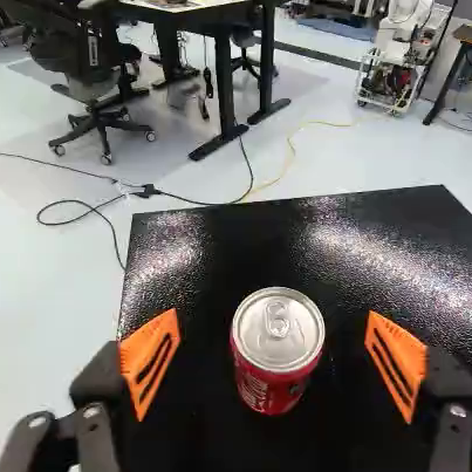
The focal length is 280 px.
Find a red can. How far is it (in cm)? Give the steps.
Pixel: (278, 329)
Endpoints: (232, 350), (321, 350)
Size in the image = 321 - 232 = 89 px
Real size ≈ 5.1 cm
Distance from the camera = focal length · real size / size in the image = 280 · 5.1 / 89 = 16.0 cm
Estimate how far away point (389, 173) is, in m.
1.932
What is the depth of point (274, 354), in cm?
15.6
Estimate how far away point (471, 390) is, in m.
0.119
